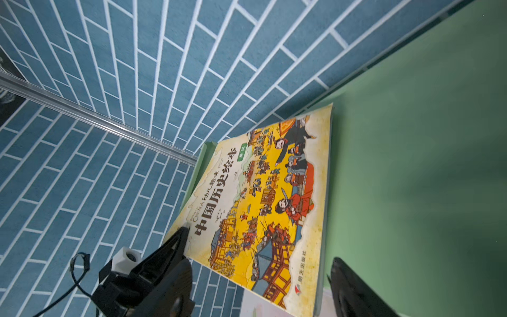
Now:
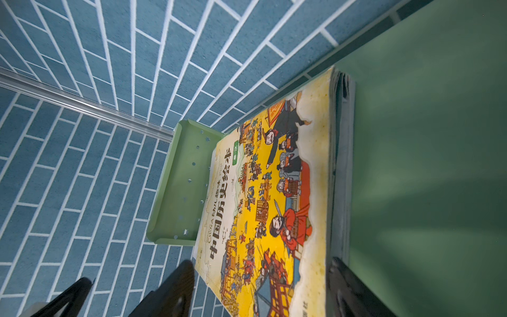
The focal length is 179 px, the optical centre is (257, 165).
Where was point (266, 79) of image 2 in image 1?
[275, 112]
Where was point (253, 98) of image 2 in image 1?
hidden
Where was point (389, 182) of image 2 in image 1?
[349, 168]
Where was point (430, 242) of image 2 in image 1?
[368, 196]
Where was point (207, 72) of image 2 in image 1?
[228, 105]
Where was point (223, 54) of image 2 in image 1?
[243, 93]
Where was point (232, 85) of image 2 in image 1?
[247, 116]
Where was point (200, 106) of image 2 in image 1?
[219, 133]
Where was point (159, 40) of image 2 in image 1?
[196, 83]
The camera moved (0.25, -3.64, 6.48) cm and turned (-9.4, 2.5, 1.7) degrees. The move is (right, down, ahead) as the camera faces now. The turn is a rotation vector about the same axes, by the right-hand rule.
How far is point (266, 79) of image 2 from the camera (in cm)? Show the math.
Match in image 1: (275, 112)
Lens distortion: small, but non-square pixels can throw off triangulation
Depth by eye ≈ 33.3 cm
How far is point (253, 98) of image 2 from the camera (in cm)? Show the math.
Match in image 1: hidden, so can't triangulate
Depth by eye ≈ 39.3 cm
